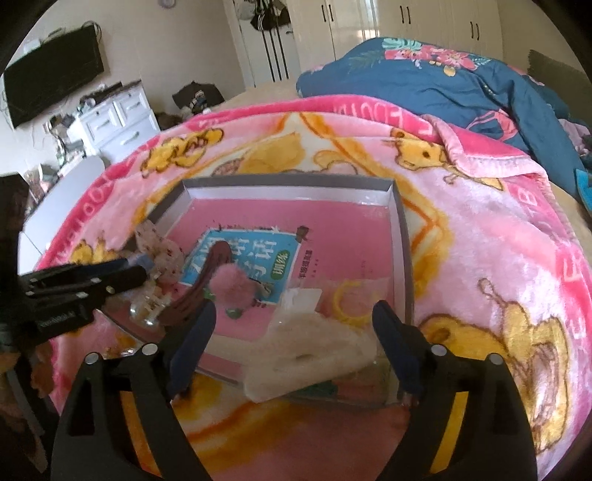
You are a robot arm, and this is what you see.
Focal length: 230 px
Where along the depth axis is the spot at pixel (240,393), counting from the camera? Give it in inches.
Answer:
5.6 in
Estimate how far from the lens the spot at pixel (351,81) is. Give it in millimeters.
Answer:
413 mm
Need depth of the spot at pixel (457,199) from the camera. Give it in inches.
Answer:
9.2 in
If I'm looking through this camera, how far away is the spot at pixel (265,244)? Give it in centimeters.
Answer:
23.8 cm
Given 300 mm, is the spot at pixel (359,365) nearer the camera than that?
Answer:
Yes
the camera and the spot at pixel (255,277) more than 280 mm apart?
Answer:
No
